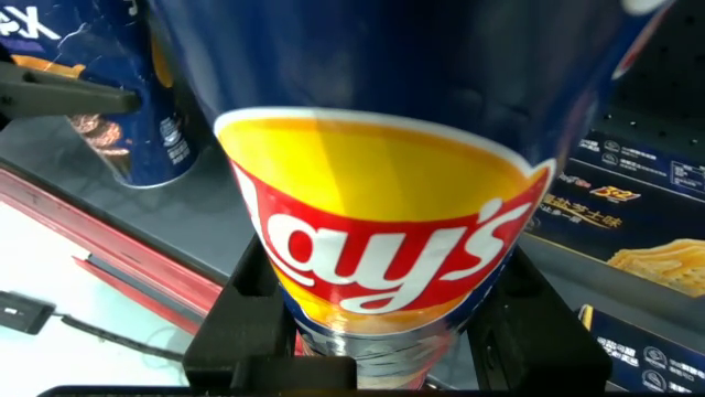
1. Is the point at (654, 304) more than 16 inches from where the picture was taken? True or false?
false
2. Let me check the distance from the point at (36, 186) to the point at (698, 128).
25.8 inches
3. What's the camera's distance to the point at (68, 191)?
15.2 inches
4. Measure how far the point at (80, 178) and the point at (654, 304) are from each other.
21.9 inches
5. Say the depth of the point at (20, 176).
15.9 inches
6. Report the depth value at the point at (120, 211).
14.5 inches
